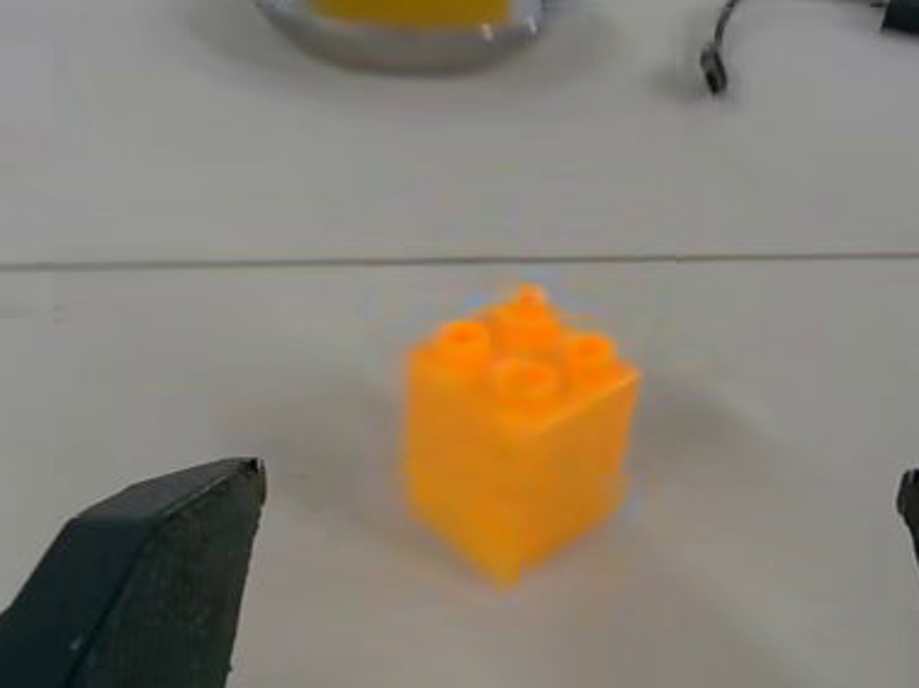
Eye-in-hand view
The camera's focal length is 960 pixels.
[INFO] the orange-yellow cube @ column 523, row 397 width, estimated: 0.051 m
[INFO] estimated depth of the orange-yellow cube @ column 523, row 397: 0.181 m
